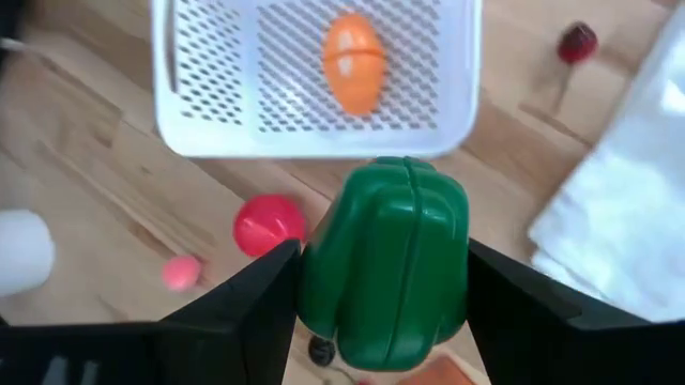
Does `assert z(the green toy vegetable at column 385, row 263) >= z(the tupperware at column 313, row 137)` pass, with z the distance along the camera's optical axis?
No.
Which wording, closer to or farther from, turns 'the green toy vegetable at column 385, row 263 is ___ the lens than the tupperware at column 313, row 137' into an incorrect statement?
Farther from.
